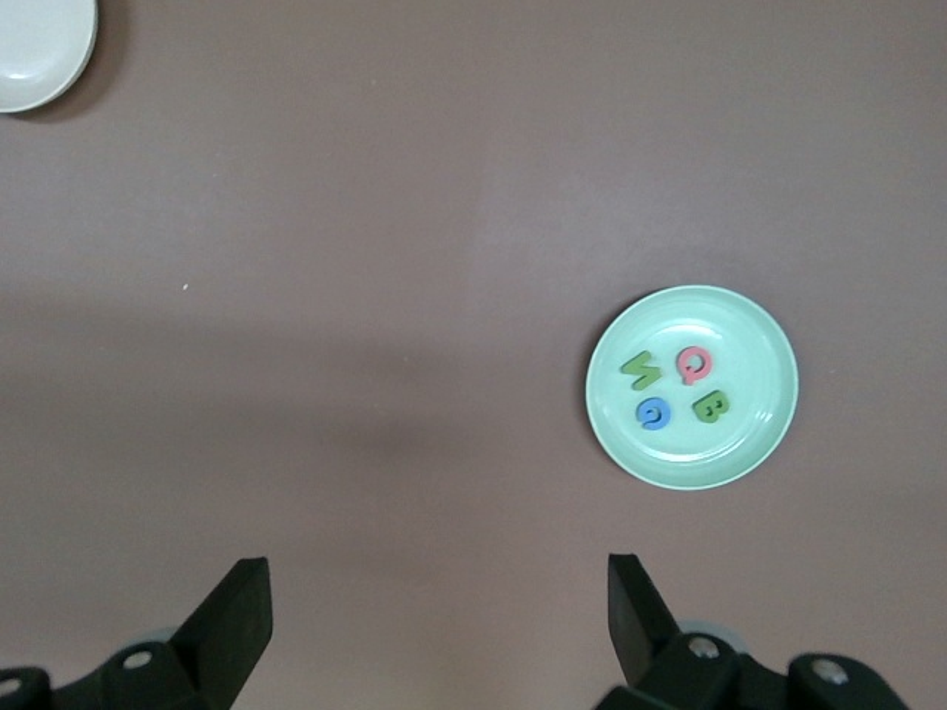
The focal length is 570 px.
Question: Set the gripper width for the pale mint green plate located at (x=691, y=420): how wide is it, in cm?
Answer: 19.8 cm

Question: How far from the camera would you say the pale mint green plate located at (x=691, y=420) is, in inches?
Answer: 22.3 in

